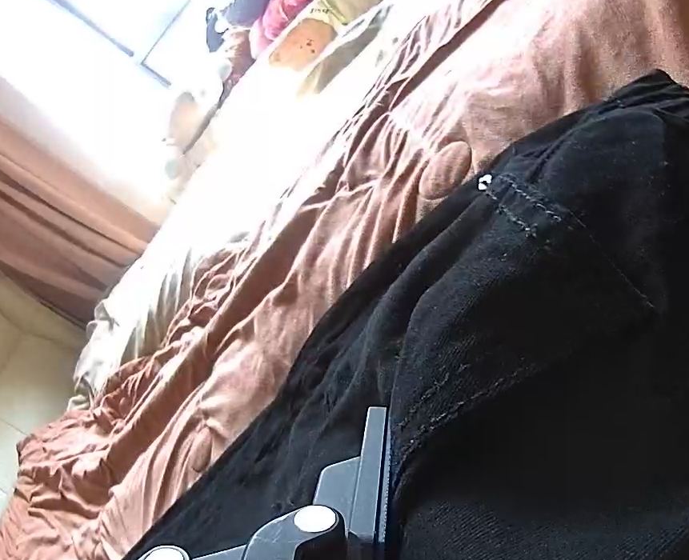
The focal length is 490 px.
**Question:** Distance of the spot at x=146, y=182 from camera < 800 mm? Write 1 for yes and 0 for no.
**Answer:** 0

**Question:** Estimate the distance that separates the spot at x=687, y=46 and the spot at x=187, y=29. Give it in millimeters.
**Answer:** The distance is about 2341 mm.

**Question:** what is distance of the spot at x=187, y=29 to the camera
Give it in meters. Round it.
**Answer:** Close to 2.09 m.

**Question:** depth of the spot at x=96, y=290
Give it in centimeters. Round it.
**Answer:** Approximately 152 cm.

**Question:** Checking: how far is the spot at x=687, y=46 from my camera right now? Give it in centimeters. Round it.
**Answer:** Roughly 22 cm from the viewpoint.

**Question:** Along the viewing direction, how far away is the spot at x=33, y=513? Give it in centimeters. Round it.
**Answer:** 82 cm.

